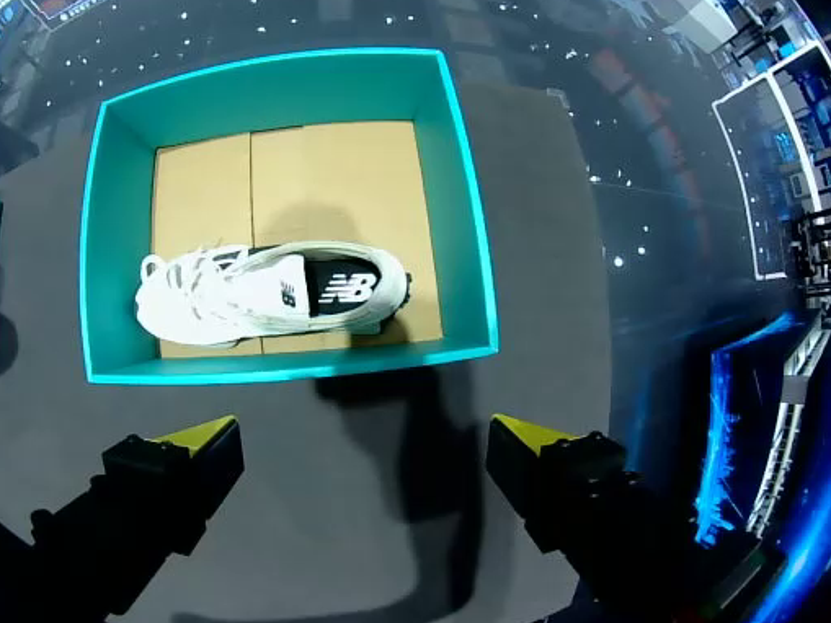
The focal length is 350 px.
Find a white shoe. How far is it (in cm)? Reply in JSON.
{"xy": [268, 291], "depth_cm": 29.3}
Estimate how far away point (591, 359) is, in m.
0.42
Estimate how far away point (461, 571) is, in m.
0.39
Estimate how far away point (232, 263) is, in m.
0.31
